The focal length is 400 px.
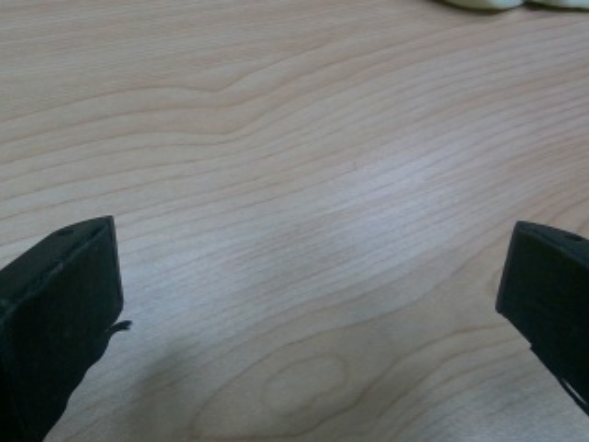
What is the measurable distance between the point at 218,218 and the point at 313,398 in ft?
0.211

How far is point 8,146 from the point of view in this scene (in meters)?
0.145

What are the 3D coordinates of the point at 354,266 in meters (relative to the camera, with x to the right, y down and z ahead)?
(0.019, 0.015, 0.130)

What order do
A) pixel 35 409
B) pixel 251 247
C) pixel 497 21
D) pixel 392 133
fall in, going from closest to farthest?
pixel 35 409, pixel 251 247, pixel 392 133, pixel 497 21

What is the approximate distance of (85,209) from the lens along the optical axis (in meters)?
0.133

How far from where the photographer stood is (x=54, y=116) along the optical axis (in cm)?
15.5

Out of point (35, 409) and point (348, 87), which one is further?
point (348, 87)

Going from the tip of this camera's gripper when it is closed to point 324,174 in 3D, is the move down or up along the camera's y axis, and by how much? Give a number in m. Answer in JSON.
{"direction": "up", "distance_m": 0.025}

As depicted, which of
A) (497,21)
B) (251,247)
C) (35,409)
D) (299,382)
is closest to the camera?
(35,409)

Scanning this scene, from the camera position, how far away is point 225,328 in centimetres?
11.5

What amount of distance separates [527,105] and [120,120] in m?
0.174

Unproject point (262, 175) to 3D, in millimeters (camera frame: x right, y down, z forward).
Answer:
(-12, -17, 147)

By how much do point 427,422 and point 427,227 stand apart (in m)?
0.062

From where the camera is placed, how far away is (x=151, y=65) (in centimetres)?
17.6

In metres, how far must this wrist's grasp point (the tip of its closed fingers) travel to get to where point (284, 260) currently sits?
0.017

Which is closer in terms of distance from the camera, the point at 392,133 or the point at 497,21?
the point at 392,133

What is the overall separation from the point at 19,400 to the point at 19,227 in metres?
0.090

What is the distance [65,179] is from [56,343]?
93 millimetres

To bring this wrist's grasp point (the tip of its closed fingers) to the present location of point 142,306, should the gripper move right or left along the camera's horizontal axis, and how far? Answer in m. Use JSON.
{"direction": "left", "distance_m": 0.049}

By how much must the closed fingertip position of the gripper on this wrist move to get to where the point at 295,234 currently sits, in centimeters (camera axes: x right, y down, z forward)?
(-0.3, -0.3, 2.1)

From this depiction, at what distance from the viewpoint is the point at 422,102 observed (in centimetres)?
17.6

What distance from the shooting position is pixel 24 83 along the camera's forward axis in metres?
0.164

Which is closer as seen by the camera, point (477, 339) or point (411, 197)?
point (477, 339)

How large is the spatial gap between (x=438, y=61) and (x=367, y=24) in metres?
0.042

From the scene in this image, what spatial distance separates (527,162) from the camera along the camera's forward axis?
0.161 m

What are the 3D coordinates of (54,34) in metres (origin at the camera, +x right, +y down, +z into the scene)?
(-0.115, -0.089, 0.183)

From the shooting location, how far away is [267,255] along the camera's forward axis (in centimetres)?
13.0
